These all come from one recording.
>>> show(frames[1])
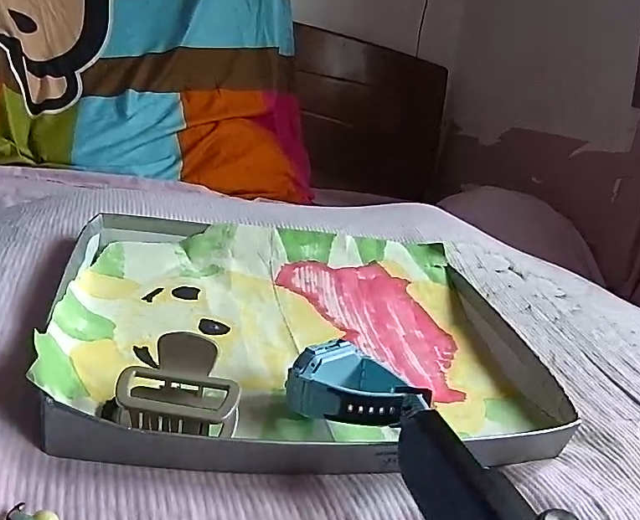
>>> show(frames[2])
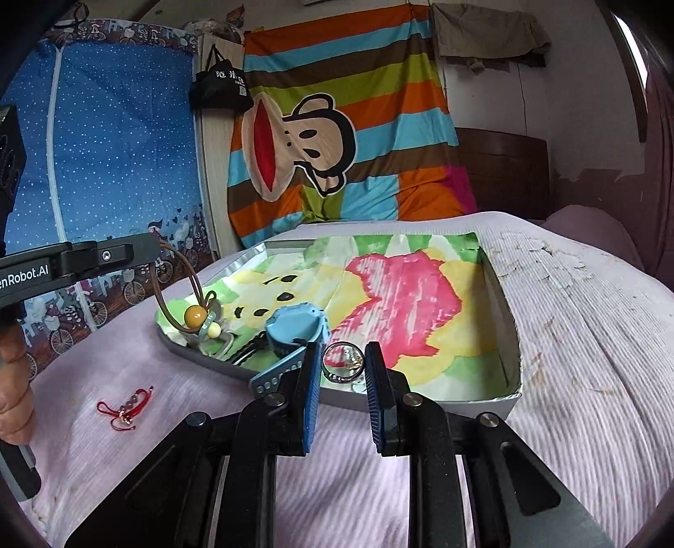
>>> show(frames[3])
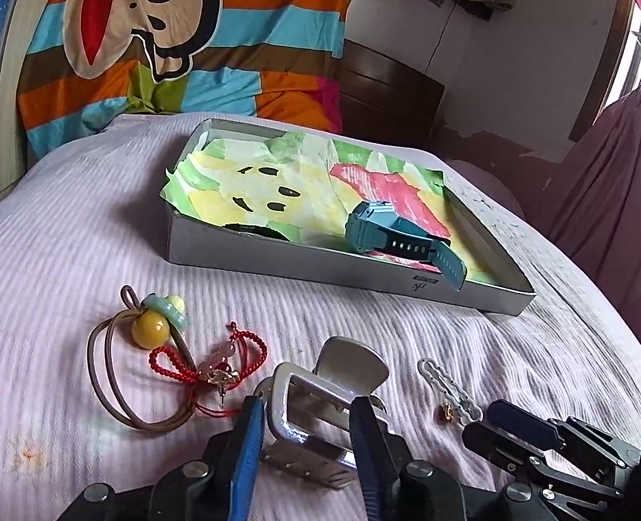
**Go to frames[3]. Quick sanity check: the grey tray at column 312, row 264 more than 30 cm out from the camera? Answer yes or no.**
No

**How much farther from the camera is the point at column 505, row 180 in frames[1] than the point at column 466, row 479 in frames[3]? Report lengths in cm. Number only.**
144.9

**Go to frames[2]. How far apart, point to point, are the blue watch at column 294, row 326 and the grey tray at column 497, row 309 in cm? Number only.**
19.4

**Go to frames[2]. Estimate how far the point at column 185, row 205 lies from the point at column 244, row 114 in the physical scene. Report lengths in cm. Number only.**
69.1

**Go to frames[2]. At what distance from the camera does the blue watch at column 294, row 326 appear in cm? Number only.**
21.9

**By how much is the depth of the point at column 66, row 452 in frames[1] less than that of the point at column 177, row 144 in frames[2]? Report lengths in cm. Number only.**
65.9

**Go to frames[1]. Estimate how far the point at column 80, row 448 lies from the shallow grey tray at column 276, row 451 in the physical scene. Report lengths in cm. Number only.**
9.5

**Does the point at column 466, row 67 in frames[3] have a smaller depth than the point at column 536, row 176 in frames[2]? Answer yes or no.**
No

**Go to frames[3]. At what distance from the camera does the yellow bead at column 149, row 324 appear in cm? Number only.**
13.2

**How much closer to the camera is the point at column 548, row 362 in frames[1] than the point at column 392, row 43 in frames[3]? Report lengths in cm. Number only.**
103.7

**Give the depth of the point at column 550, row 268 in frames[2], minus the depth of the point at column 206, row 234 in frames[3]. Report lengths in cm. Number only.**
6.4

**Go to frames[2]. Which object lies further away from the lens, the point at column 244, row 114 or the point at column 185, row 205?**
point at column 244, row 114

